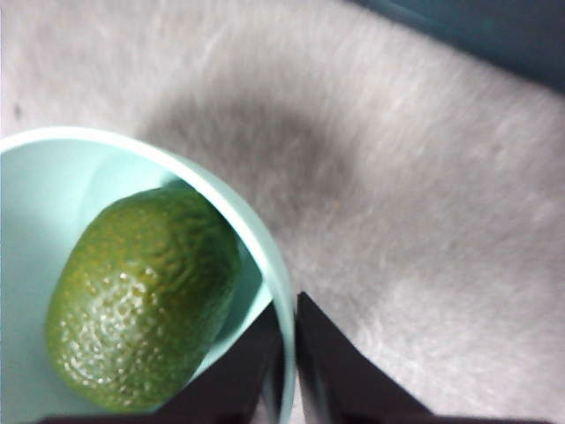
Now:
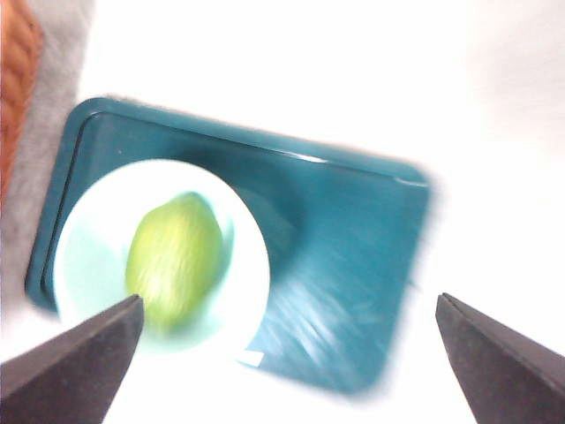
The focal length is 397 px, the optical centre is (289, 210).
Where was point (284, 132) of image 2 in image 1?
out of view
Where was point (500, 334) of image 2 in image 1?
on the gripper
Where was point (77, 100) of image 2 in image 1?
out of view
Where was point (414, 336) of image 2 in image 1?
out of view
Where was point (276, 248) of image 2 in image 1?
out of view
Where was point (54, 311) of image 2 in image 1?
out of view
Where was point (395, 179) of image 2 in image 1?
out of view
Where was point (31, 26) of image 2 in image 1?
out of view
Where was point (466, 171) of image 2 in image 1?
out of view
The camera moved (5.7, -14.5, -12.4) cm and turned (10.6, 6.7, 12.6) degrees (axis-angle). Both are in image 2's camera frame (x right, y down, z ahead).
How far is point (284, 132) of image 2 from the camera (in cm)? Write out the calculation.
Same point in image 1: out of view, so can't triangulate
Depth ≈ 27.3 cm
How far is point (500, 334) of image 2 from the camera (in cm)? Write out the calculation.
Same point in image 1: it moves with the camera, so can't triangulate
Depth ≈ 9.3 cm
